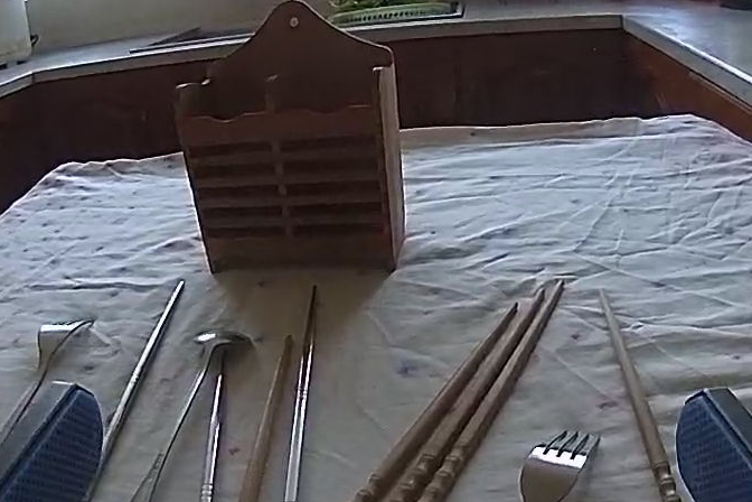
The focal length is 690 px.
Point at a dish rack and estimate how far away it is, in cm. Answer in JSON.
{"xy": [288, 135], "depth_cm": 45.8}
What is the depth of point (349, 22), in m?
1.55
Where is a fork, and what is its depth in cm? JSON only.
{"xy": [554, 464], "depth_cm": 25.9}
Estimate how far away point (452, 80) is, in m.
1.47
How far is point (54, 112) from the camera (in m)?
1.60
